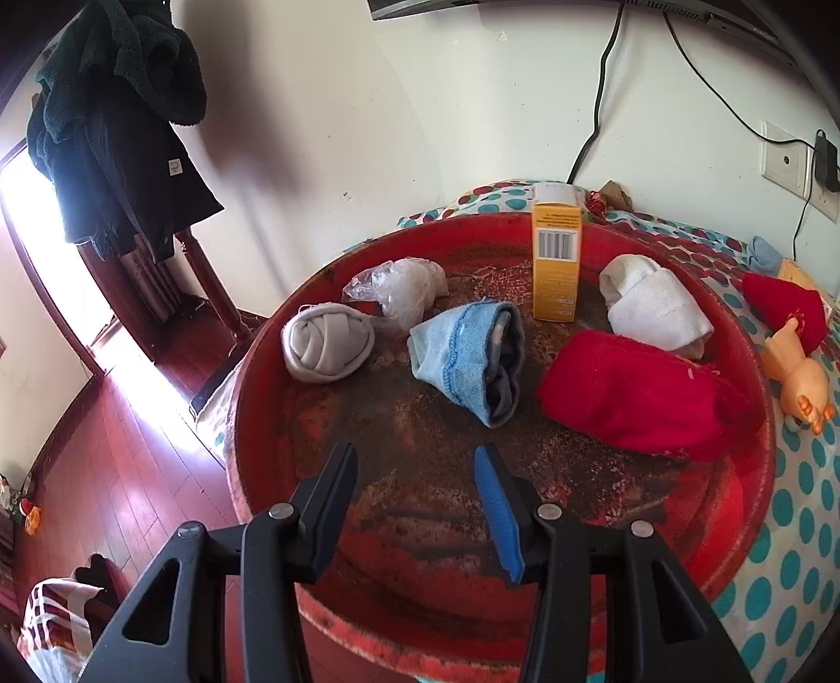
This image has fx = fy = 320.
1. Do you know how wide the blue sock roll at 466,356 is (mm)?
The blue sock roll at 466,356 is approximately 59 millimeters in width.
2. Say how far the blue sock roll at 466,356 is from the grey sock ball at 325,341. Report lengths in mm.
Taking depth into account, the blue sock roll at 466,356 and the grey sock ball at 325,341 are 85 millimeters apart.
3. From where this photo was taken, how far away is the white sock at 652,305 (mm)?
Along the camera's viewing axis, the white sock at 652,305 is 153 millimeters out.
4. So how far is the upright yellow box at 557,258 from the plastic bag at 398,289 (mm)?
The upright yellow box at 557,258 and the plastic bag at 398,289 are 103 millimeters apart.
